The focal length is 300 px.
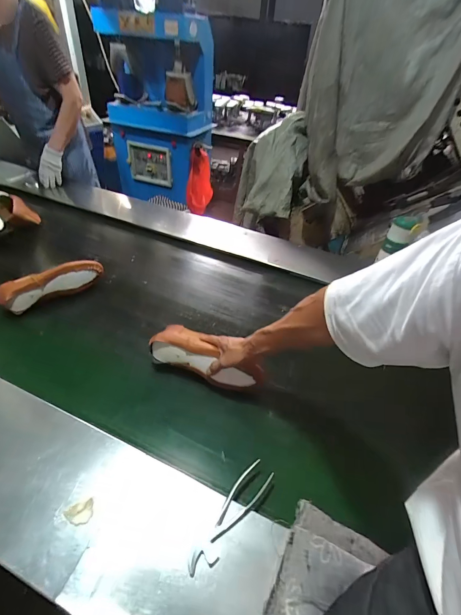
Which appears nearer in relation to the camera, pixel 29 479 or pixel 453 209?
pixel 29 479

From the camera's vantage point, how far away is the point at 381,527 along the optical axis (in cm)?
49.3

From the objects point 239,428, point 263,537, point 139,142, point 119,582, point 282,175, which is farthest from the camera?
point 139,142

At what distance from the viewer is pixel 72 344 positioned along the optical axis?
0.84 m

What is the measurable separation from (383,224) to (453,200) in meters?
0.26

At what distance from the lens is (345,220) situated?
1.47 m

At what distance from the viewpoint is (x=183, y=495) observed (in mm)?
531

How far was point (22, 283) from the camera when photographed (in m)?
0.85

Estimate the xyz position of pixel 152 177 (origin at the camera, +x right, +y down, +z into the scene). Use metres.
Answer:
(-0.609, -1.013, 2.345)

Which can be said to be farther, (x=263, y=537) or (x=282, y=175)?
(x=282, y=175)

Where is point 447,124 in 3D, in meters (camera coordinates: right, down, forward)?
(0.857, -0.725, 1.193)

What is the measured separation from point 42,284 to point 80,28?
80.42 inches

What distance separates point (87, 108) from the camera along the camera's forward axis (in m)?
2.10

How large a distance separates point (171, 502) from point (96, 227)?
1087 millimetres

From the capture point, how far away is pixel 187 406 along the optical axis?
0.69 metres

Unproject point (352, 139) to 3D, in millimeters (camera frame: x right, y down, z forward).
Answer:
(480, -663, 1186)

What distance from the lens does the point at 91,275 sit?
0.95m

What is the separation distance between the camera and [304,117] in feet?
4.68

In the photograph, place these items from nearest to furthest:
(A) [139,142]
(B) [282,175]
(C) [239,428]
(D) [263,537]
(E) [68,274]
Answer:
(D) [263,537]
(C) [239,428]
(E) [68,274]
(B) [282,175]
(A) [139,142]

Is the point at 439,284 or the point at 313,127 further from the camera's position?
the point at 313,127

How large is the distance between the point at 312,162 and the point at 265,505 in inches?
51.41

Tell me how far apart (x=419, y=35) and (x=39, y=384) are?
62.27 inches

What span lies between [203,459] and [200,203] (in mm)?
2035
